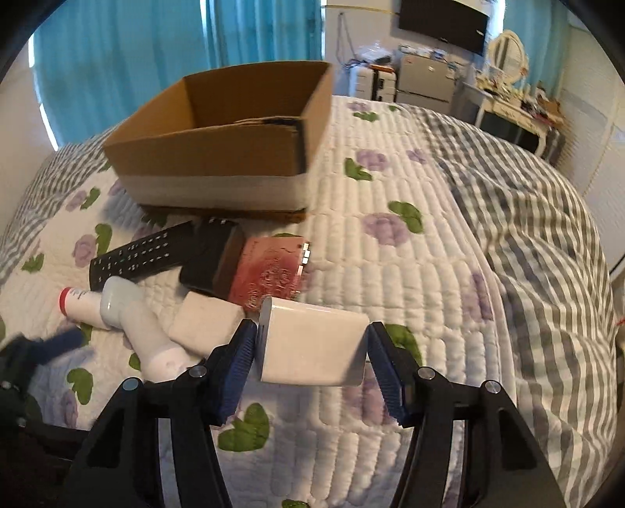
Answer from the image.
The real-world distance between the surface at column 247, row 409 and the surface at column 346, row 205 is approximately 20.6 cm.
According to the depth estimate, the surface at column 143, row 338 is 14.8 cm from the camera.
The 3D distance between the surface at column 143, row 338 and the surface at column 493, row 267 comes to 30.8 cm.
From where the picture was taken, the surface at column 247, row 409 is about 14.4 cm away.
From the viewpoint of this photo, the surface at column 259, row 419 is 14.1 cm away.
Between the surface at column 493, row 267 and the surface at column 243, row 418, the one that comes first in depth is the surface at column 243, row 418.
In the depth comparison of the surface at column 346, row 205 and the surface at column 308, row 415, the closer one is the surface at column 308, row 415.
